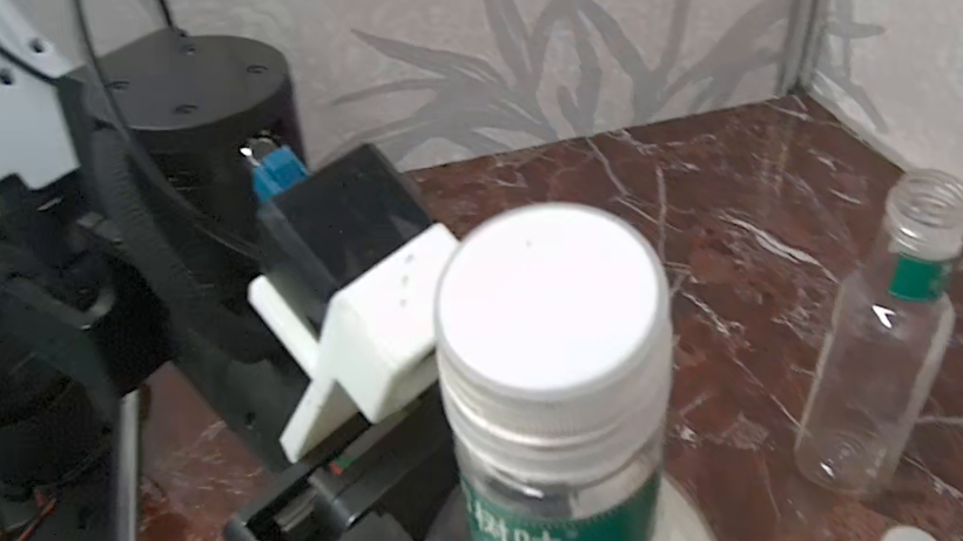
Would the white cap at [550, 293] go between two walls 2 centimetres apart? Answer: No.
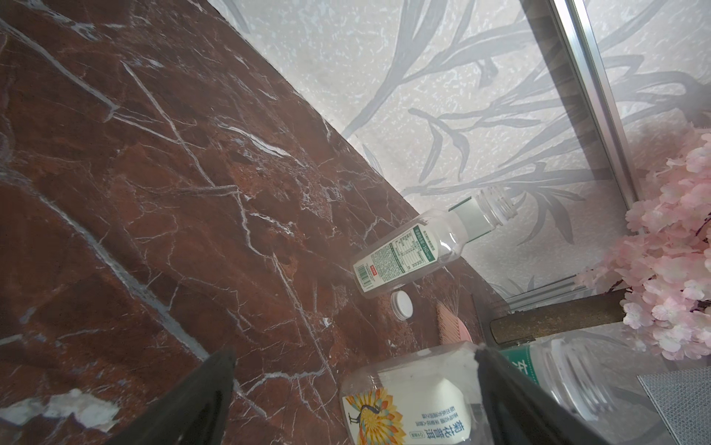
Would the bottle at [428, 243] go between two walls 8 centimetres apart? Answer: Yes.
